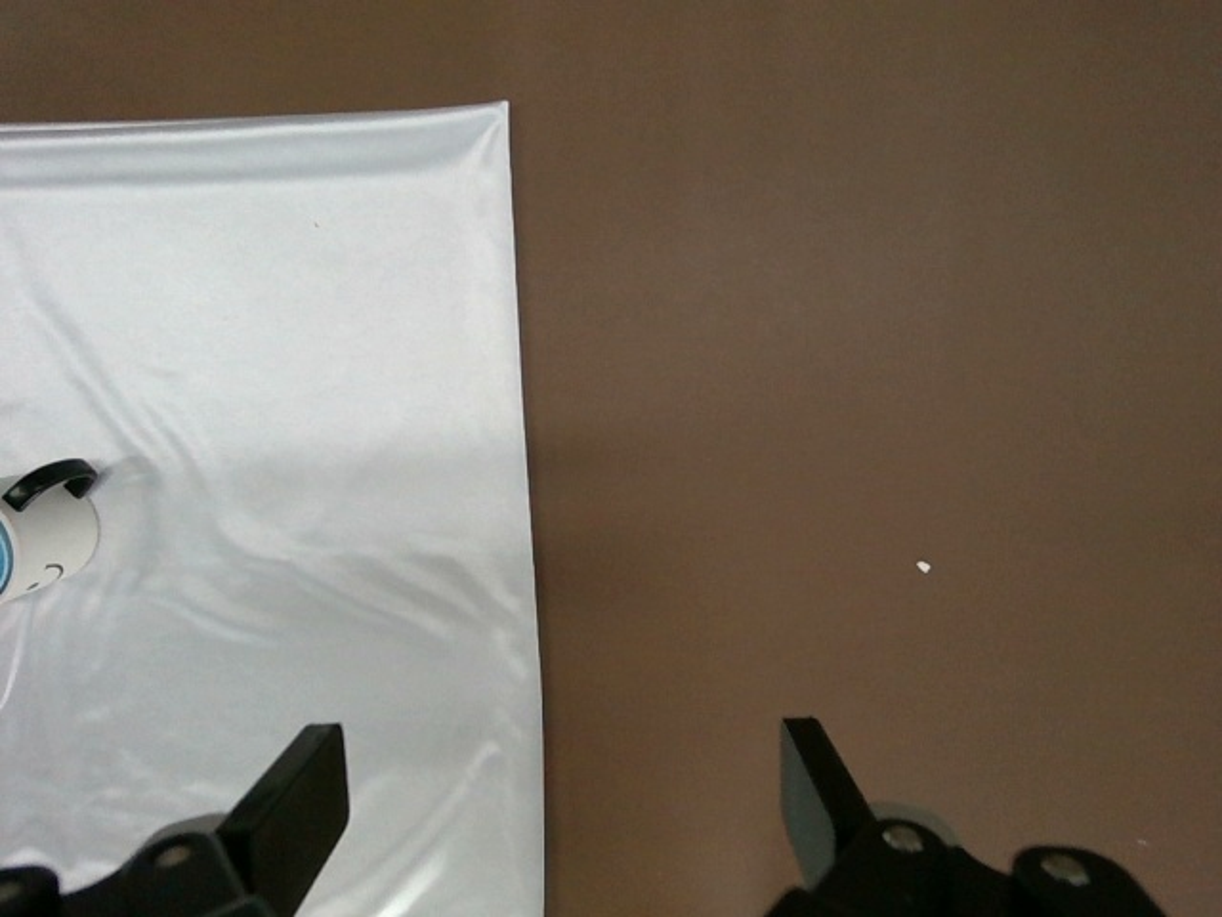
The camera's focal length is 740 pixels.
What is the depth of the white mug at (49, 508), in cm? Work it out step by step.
True size ~ 8.9 cm
Endpoints: (49, 465), (49, 583)
Apparent size = 583 - 465 = 118 px
Distance from the camera = focal length * true size / apparent size = 740 * 8.9 / 118 = 55.8 cm
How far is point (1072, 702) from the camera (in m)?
0.58
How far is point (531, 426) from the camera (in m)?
0.57
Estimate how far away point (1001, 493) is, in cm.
55.9
